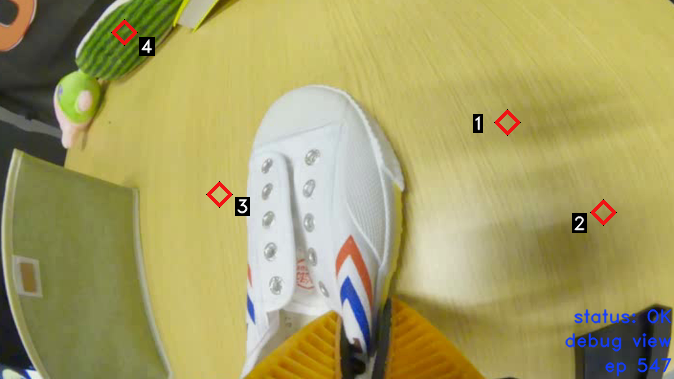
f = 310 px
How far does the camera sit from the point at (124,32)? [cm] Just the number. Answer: 38.2
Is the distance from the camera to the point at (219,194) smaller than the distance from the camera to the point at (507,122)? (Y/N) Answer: N.
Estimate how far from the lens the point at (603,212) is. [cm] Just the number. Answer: 12.5
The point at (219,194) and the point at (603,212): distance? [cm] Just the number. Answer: 28.9
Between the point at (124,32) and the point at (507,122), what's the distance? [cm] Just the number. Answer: 58.7
